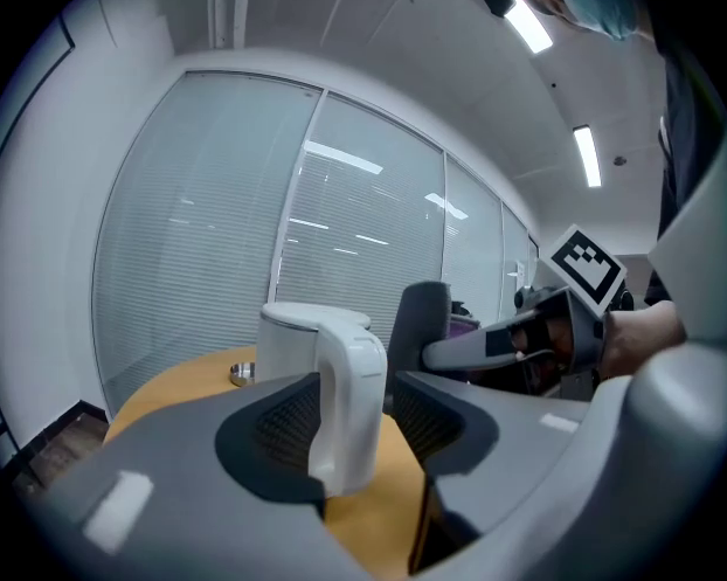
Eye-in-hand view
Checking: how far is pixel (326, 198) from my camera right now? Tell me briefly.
Roughly 89.3 cm from the viewpoint.

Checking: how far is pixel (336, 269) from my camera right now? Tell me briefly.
Roughly 93.2 cm from the viewpoint.

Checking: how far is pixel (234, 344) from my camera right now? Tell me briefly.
Roughly 72.5 cm from the viewpoint.

